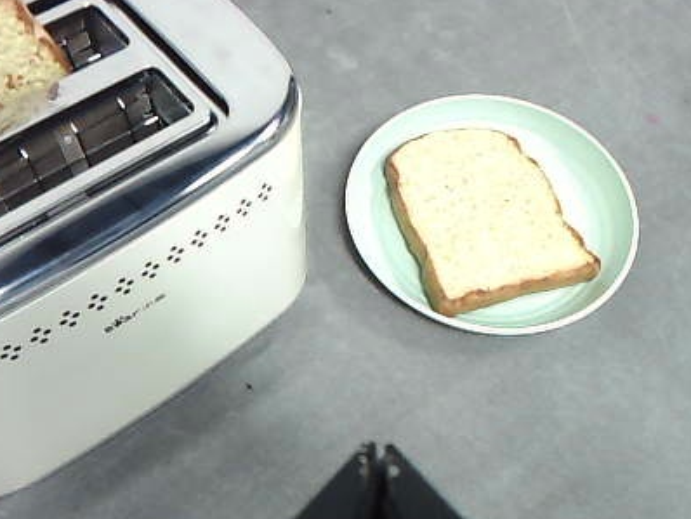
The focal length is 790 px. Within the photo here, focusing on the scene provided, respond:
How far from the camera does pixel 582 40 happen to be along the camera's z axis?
0.669 m

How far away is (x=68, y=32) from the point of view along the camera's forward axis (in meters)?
0.407

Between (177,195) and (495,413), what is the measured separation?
24.9cm

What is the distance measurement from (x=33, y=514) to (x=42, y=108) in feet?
0.758

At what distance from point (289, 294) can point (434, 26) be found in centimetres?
30.7

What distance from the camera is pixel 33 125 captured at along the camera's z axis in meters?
0.365

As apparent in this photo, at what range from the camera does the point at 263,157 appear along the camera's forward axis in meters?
0.364

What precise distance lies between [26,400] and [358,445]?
19.1cm

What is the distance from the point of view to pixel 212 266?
394 mm

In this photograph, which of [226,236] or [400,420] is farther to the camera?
[400,420]

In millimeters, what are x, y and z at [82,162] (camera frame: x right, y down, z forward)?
(-127, -47, 391)

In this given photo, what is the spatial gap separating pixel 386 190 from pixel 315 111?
0.093m

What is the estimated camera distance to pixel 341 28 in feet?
2.201

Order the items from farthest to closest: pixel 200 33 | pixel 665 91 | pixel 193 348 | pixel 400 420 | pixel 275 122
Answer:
pixel 665 91 > pixel 400 420 > pixel 193 348 > pixel 200 33 > pixel 275 122

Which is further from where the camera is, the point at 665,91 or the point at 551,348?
the point at 665,91

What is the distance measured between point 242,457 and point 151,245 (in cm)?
17.3

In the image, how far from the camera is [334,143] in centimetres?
60.4

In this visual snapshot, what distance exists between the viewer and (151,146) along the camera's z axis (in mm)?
352

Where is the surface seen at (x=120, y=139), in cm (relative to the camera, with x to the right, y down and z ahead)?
(-11.1, -5.9, 39.9)

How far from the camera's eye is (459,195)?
1.821 ft

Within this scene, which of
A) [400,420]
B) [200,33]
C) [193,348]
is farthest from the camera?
[400,420]

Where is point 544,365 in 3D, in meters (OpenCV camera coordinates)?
(0.129, 0.068, 0.502)

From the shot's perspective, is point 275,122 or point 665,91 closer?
point 275,122
